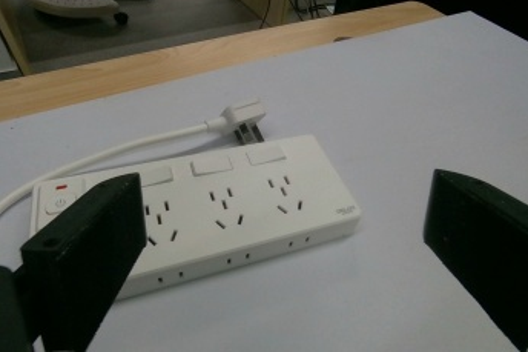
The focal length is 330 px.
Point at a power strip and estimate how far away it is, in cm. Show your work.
Location: (249, 202)
Edge pixels: (183, 157), (205, 274)
Size in the image = sqrt((205 - 183)^2 + (274 - 157)^2) = 119 px
Real size ≈ 8.8 cm
Depth = focal length * real size / size in the image = 330 * 8.8 / 119 = 24.4 cm
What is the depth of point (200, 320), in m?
0.203
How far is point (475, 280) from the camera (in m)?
0.080
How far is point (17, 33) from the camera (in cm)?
141.2
